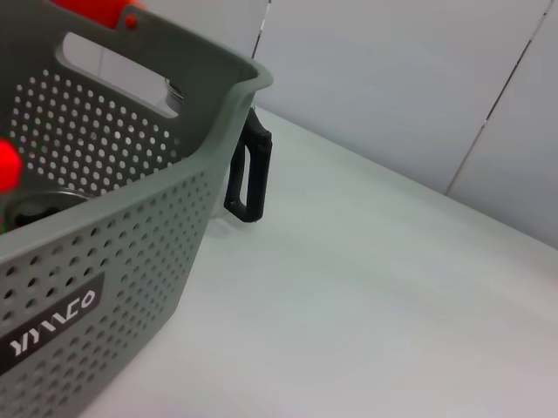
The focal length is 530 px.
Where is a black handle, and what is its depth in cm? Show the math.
Position in the image: (256, 137)
Edge pixels: (242, 221), (258, 119)
Size in pixels = √((258 - 242)² + (221 - 119)²) = 103 px
Real size ≈ 10.1 cm
Depth = focal length · real size / size in pixels = 530 · 10.1 / 103 = 52.0 cm
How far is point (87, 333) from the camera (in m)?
0.257
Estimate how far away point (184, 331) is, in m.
0.391
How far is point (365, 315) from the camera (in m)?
0.486
